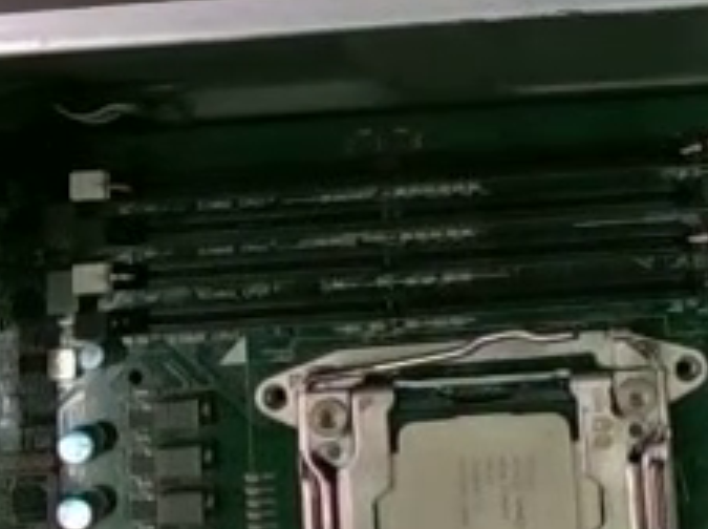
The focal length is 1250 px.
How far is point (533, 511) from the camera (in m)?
0.274
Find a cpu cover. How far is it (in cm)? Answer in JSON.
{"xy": [322, 480], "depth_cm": 27.7}
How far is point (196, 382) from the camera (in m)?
0.285
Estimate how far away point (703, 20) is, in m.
0.154
